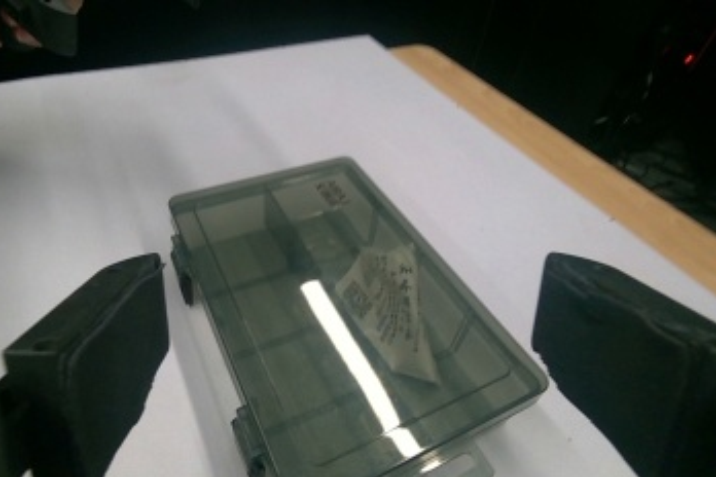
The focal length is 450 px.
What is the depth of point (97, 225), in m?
0.33
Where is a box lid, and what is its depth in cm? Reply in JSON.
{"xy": [379, 364], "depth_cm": 25.8}
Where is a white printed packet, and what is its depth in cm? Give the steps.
Location: (379, 286)
Edge pixels: (370, 250), (394, 371)
Apparent size = √((394 - 370)² + (371 - 250)²) = 123 px
Actual size ≈ 8.0 cm
Distance from the camera = focal length · actual size / apparent size = 450 · 8.0 / 123 = 29.3 cm
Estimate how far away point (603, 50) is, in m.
1.30
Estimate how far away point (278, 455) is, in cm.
17.7
